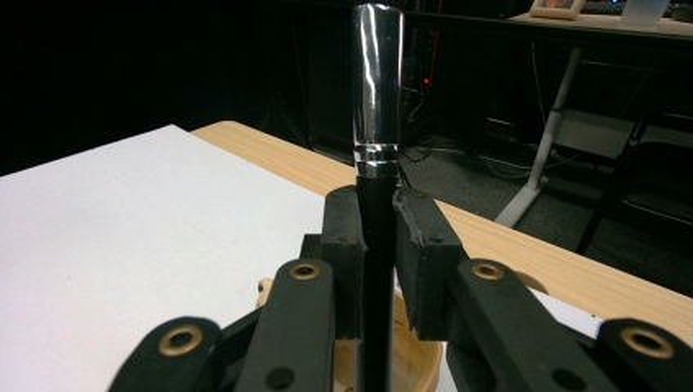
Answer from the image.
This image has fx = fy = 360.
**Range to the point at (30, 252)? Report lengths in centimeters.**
Around 32.4 centimeters

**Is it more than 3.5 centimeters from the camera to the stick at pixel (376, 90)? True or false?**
True

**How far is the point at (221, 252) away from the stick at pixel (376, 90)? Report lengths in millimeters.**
Around 282 millimeters

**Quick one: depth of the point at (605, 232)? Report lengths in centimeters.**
Around 136.4 centimeters

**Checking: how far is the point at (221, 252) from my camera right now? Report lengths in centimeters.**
Around 32.5 centimeters

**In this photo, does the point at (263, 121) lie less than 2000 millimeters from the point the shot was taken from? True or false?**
True

